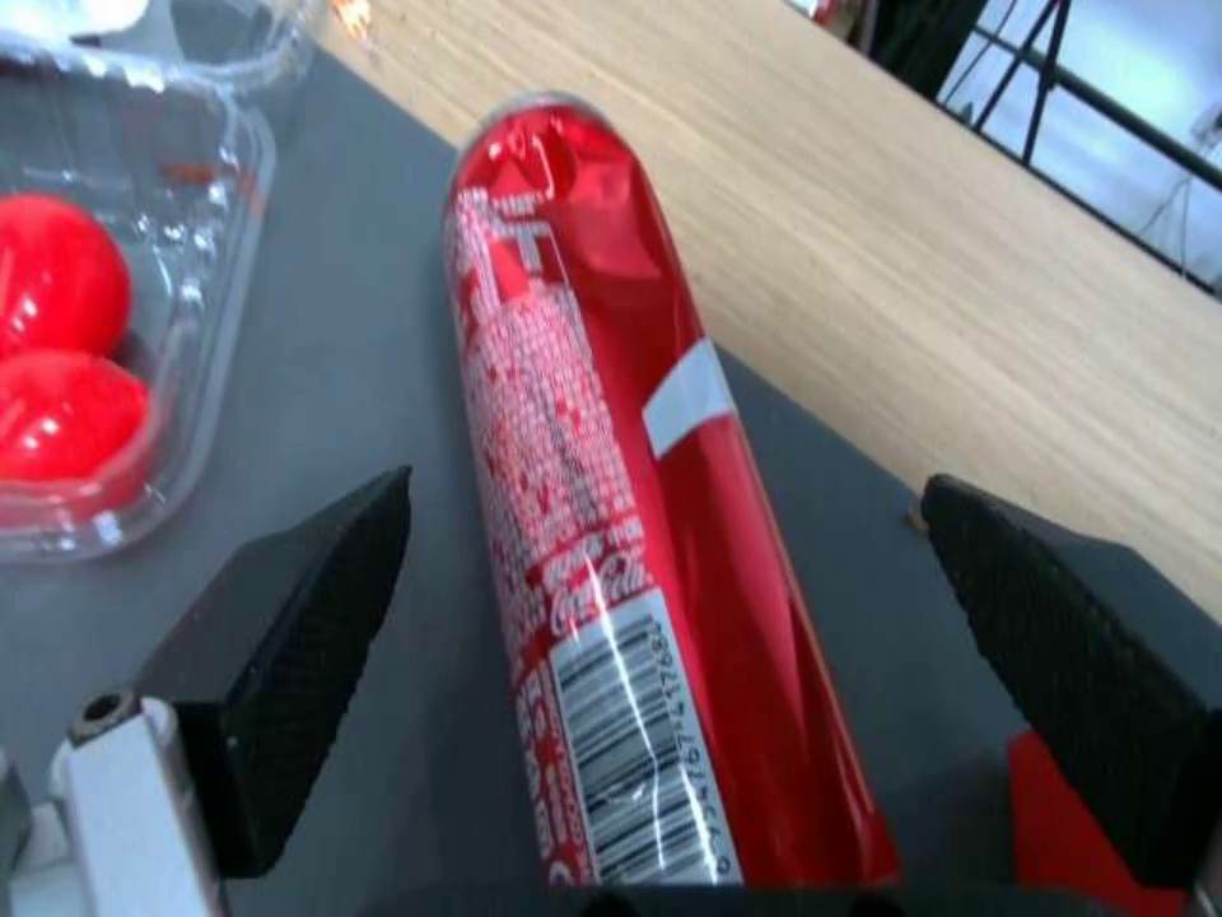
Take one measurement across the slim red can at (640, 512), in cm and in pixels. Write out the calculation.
Physical size: about 5.2 cm
Edges: (492, 566), (757, 470)
Size in the image = sqrt((757 - 492)^2 + (566 - 470)^2) = 282 px
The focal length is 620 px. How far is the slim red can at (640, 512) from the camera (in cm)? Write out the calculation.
Distance from the camera = focal length * physical size / size in the image = 620 * 5.2 / 282 = 11.4 cm
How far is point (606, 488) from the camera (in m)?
0.107
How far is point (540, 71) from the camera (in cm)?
25.9
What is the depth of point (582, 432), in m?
0.113
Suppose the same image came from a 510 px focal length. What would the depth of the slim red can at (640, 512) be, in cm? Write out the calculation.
Distance from the camera = focal length * physical size / size in the image = 510 * 5.2 / 282 = 9.4 cm
